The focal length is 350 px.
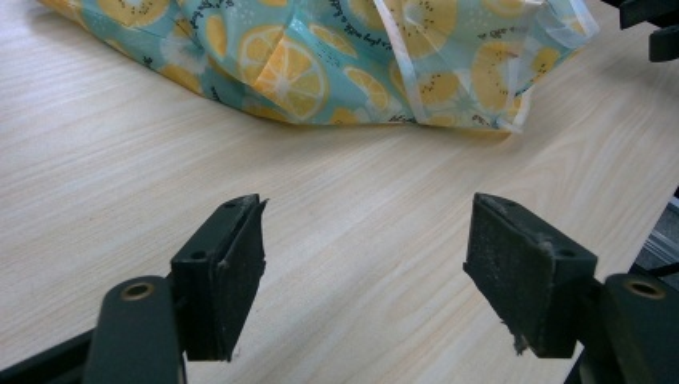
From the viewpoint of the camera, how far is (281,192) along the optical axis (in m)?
0.185

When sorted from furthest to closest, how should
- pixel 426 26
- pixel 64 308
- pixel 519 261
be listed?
pixel 426 26 > pixel 64 308 > pixel 519 261

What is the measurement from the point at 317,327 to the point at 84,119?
0.172 meters

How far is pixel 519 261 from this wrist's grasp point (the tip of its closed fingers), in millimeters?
48

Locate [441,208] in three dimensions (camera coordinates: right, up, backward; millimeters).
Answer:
(58, -9, -197)

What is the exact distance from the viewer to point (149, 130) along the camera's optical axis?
0.642 feet

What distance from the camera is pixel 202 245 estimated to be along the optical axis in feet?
0.237

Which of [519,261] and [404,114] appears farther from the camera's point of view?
[404,114]

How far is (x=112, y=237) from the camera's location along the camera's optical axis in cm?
15.4

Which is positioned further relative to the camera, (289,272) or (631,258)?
(631,258)

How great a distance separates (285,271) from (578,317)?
0.116 metres

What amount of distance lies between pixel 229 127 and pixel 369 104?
0.084 metres

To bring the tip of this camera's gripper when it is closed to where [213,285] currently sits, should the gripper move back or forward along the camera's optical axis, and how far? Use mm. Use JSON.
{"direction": "back", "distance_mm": 46}

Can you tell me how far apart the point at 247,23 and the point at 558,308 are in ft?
0.590

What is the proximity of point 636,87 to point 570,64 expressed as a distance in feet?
0.201

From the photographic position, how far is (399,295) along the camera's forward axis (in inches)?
6.34

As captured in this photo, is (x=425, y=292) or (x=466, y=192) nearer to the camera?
(x=425, y=292)

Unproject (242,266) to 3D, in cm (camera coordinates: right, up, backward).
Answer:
(-2.3, -1.7, -8.2)

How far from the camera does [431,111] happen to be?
0.222 m

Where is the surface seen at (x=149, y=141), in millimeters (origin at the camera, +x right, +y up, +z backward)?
(-105, 28, -191)

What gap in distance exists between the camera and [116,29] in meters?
0.220

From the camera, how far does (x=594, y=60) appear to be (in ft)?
1.136

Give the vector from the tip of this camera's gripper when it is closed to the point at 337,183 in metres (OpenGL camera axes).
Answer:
(-0.011, 0.013, -0.082)

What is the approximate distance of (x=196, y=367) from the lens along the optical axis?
13.0cm

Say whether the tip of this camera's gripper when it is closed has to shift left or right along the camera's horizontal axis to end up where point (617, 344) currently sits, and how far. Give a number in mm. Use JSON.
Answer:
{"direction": "right", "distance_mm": 35}

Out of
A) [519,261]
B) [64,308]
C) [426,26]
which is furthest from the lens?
[426,26]
